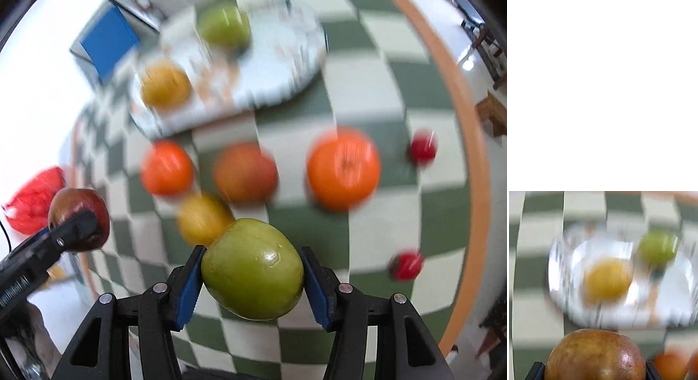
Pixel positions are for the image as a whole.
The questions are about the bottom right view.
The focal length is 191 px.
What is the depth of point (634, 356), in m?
0.101
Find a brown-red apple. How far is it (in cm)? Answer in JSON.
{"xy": [595, 378], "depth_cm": 8.8}
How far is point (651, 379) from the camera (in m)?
0.096
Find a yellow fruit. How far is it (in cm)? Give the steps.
Pixel: (608, 282)
Edge pixels: (582, 282), (632, 278)
Apparent size = sqrt((632 - 582)^2 + (282 - 278)^2) = 50 px
True size: about 6.8 cm
Distance from the camera = focal length * true size / apparent size = 191 * 6.8 / 50 = 26.0 cm
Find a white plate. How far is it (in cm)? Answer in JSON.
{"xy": [681, 287], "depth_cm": 31.5}
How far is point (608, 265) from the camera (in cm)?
24.7
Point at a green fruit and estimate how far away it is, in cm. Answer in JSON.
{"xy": [658, 247], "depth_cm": 27.1}
